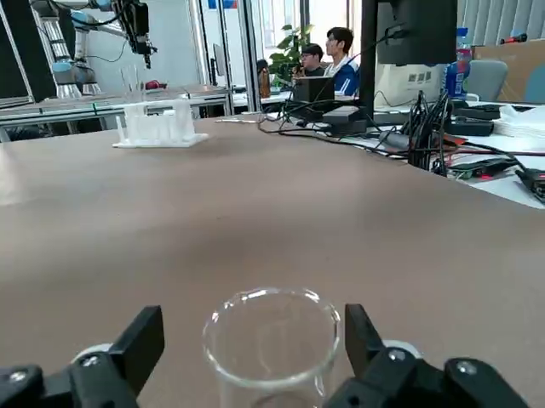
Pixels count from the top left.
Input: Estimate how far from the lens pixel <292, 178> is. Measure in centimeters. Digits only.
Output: 46.5
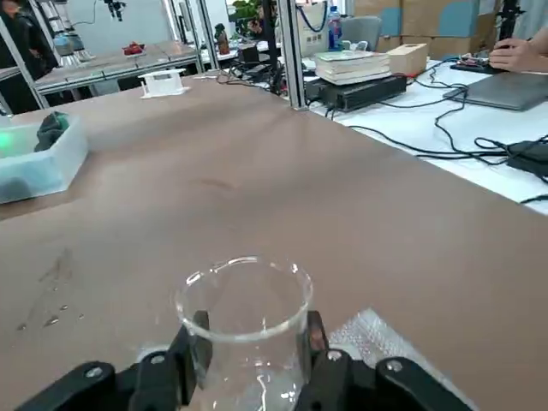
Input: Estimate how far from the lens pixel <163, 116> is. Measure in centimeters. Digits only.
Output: 123.3
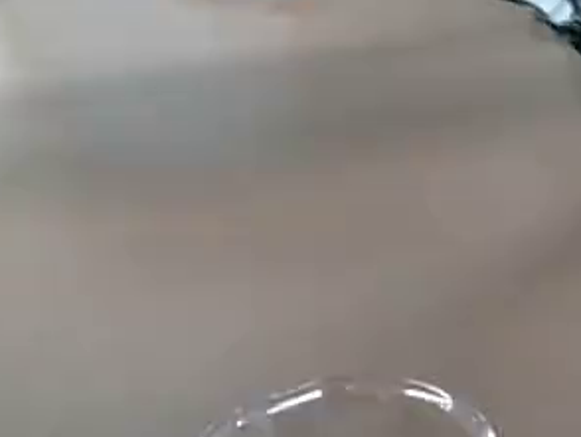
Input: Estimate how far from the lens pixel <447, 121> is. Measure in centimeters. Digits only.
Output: 59.8
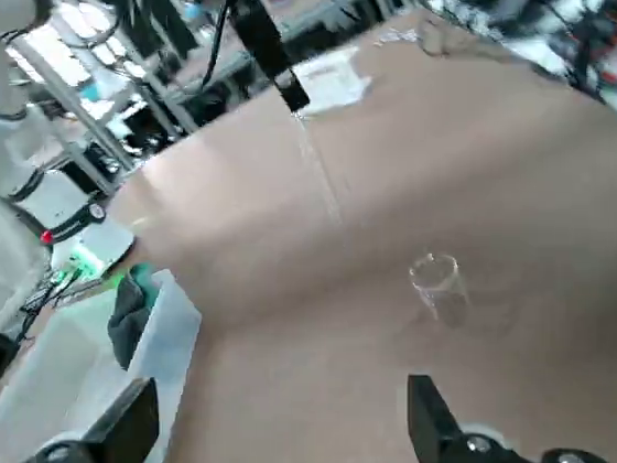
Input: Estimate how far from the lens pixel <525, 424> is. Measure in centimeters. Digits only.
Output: 34.1
